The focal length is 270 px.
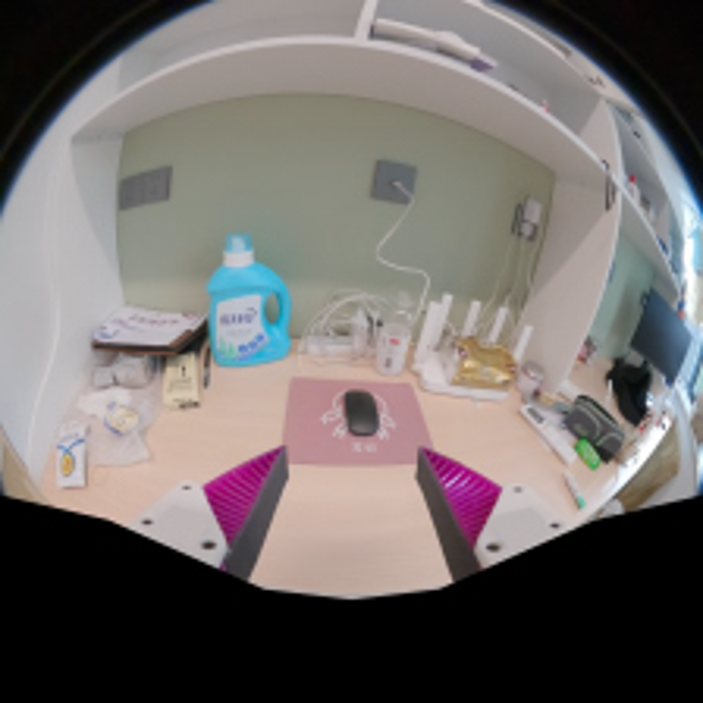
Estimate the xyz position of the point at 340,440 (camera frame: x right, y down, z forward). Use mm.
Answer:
(-19, 152, 445)

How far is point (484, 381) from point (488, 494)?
0.50m

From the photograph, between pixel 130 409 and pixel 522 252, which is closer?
pixel 130 409

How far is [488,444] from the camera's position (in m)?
0.47

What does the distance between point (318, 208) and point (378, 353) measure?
33.9 cm

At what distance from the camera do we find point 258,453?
0.40 meters

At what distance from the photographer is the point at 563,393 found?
2.002 feet

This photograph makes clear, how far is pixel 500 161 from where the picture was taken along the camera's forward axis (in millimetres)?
471

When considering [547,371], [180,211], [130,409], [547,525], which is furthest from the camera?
[547,371]

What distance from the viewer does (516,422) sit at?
0.52 m

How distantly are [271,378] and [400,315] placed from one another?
29.4 centimetres

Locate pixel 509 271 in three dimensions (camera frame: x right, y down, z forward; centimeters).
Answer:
(42.9, -21.5, 63.6)

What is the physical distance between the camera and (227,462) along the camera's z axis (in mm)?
373

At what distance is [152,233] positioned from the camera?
0.49 m

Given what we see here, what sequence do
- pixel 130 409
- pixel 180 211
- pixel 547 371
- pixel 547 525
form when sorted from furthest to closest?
1. pixel 547 371
2. pixel 180 211
3. pixel 130 409
4. pixel 547 525

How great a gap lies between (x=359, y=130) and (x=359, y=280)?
0.36m

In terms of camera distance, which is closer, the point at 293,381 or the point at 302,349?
the point at 293,381

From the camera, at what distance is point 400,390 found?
0.57m

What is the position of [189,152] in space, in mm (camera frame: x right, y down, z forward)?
(-362, -443, 400)

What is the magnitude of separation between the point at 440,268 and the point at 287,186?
402 mm

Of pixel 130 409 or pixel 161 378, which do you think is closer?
pixel 130 409

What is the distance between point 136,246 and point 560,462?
3.683 ft

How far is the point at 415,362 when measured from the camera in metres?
0.61
